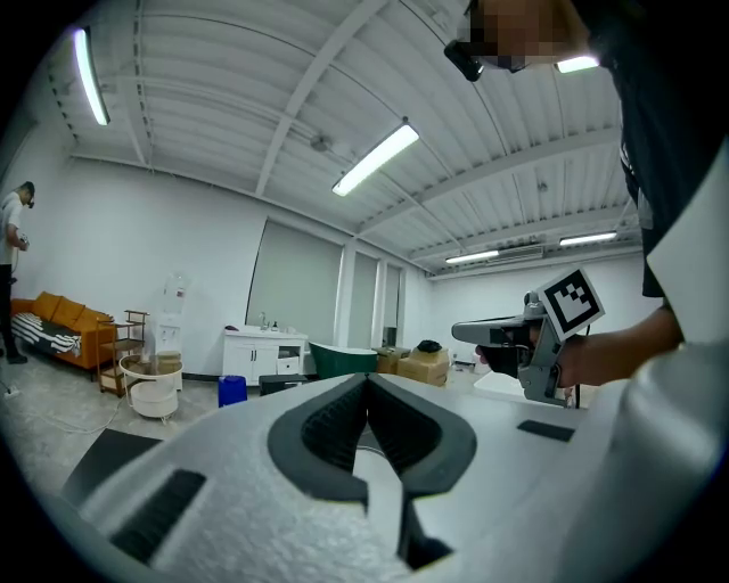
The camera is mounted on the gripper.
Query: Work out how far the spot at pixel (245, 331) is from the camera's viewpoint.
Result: Around 1.79 meters
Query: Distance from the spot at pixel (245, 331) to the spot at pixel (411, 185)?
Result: Around 2.94 meters
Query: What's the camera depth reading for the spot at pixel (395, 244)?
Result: Around 4.12 meters
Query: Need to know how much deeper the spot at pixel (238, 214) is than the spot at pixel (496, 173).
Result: Around 0.75 meters
